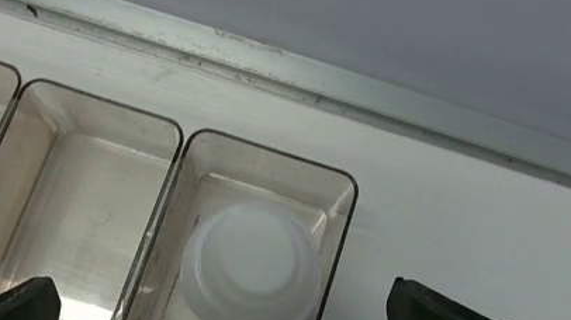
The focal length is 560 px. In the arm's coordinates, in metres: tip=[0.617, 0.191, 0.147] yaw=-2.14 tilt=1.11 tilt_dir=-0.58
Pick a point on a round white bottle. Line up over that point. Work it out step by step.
Round white bottle: pixel (251, 270)
Where the gripper would land: (218, 290)
Gap right in the image ~ 0.008 m
Gap up in the image ~ 0.003 m
Image right, in the arm's axes = (cos(yaw), sin(yaw)) = (cos(-2.14), sin(-2.14)) = (-0.539, -0.842)
Image up, in the arm's axes = (-sin(yaw), cos(yaw)) = (0.842, -0.539)
Move = gap right * image right + gap up * image up = 0.008 * (-0.539, -0.842) + 0.003 * (0.842, -0.539) = (-0.002, -0.008) m
Goal = tip + move = (0.617, 0.191) + (-0.002, -0.008) = (0.615, 0.183) m
Distance to move = sqrt((-0.002)**2 + (-0.008)**2) = 0.008 m
Lined up already (within 0.02 m)? 0.008 < 0.02, so yes
